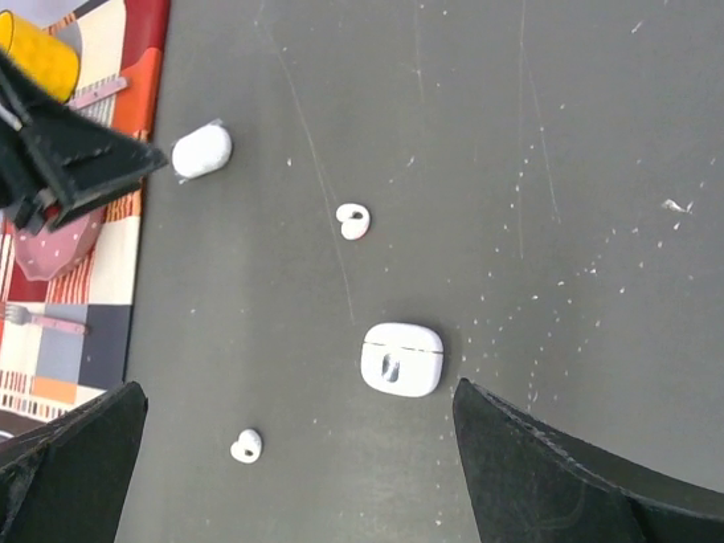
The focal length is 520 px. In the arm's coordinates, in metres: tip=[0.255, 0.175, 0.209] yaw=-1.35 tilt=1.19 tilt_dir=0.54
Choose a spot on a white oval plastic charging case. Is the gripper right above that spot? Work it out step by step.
White oval plastic charging case: at (401, 358)
Spot straight below the gripper: (508, 413)
Offset right in the picture ≈ -0.055 m
Offset up in the picture ≈ 0.034 m
Picture right, in the arm's axes = (cos(yaw), sin(yaw)) = (cos(-1.35), sin(-1.35)) = (0.219, -0.976)
Picture up, in the arm's axes = (-sin(yaw), cos(yaw)) = (0.976, 0.219)
Move = offset right × picture right + offset up × picture up = -0.055 × (0.219, -0.976) + 0.034 × (0.976, 0.219) = (0.021, 0.061) m
New position = tip + move = (0.255, 0.175) + (0.021, 0.061) = (0.276, 0.236) m
Length of the move = √(0.021² + 0.061²) = 0.065 m
Lined up (within 0.02 m)? 0.065 ≥ 0.02, so no
